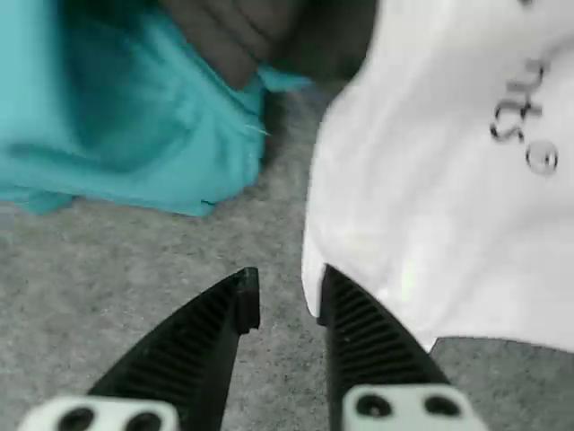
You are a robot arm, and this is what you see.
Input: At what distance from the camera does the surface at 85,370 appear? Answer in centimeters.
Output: 20.4 cm
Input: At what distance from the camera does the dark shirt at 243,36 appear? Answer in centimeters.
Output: 10.9 cm
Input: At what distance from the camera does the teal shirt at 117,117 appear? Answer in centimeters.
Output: 13.4 cm
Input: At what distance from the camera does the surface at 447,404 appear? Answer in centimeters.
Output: 7.3 cm
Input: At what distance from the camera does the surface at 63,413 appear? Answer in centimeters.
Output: 6.9 cm
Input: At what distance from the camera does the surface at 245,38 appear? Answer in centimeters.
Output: 10.9 cm
